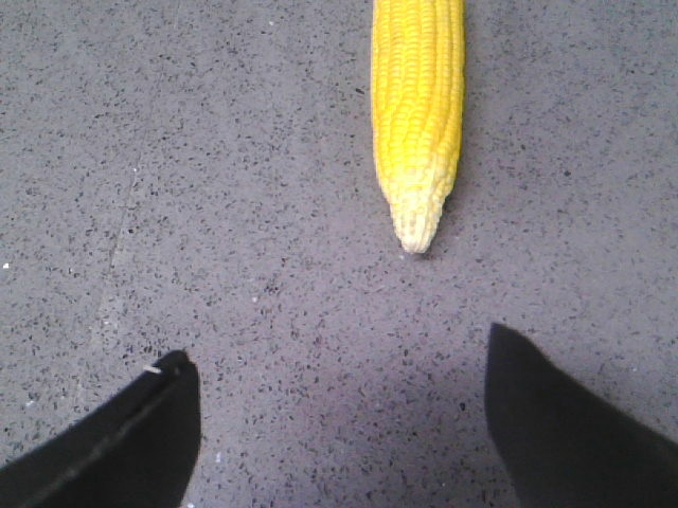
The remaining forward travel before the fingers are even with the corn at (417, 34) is 196 mm.
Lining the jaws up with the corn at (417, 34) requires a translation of 38 mm right and 76 mm up.
